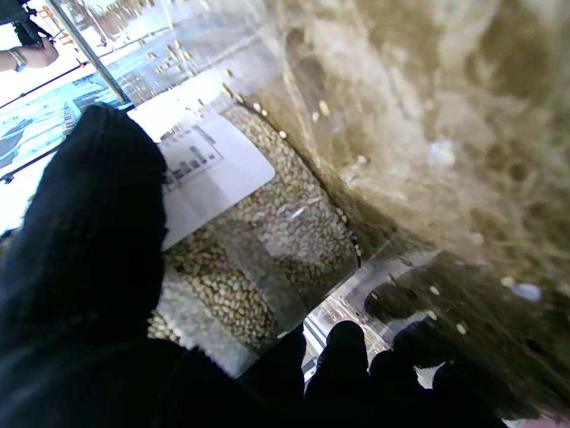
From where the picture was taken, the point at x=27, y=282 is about 5.9 cm away.
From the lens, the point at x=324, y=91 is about 6.6 cm away.
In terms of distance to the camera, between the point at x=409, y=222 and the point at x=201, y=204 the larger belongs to the point at x=201, y=204.
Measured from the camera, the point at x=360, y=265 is 11.5 cm away.
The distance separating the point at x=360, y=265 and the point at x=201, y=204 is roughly 5.9 cm.
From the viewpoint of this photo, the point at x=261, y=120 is 10.4 cm away.
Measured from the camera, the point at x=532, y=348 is 5.8 cm away.
